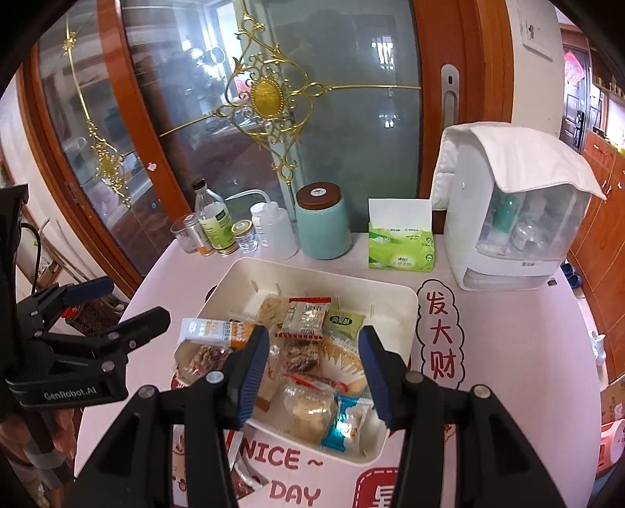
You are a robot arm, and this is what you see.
Q1. Say the depth of the surface at <205, 315>. Measure in inches.
A1. ~14.0 inches.

Q2. Can you tell me whether the surface at <271, 228> or the surface at <338, 95> is closer to the camera?
A2. The surface at <338, 95>.

Q3. Which is at less depth: the surface at <508, 241> or the surface at <379, 267>?
A3. The surface at <508, 241>.

Q4. does the camera sit more than 29 inches from the surface at <259, 412>
Write 1 for yes and 0 for no.
A4. 0

Q5. Estimate depth: the surface at <366, 116>. Measure in inches.
A5. ~14.8 inches.

Q6. Please compute the straight-line distance between the surface at <259, 412> and the surface at <338, 95>. Measure in inches.
A6. ~21.5 inches.

